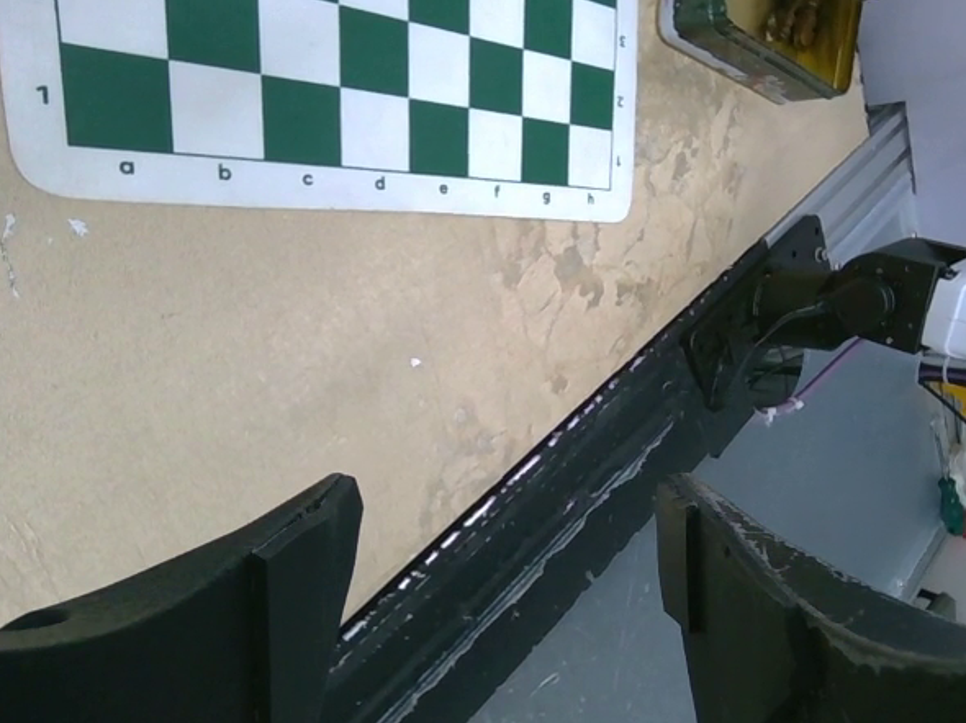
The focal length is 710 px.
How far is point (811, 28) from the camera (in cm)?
49.1
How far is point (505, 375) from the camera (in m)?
0.425
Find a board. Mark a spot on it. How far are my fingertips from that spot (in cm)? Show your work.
Where the fingertips would meet: pixel (517, 489), depth ≈ 14.8 cm
Board: pixel (241, 89), depth ≈ 30.3 cm
Ahead = object depth − fingertip depth = 30.3 − 14.8 = 15.5 cm
Right of the fingertips ≈ -12.8 cm
Down from the fingertips ≈ -14.7 cm
Straight-line distance = √(ahead² + right² + down²) = √(15.5² + (-12.8)² + (-14.7)²) = 24.9 cm
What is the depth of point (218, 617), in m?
0.083
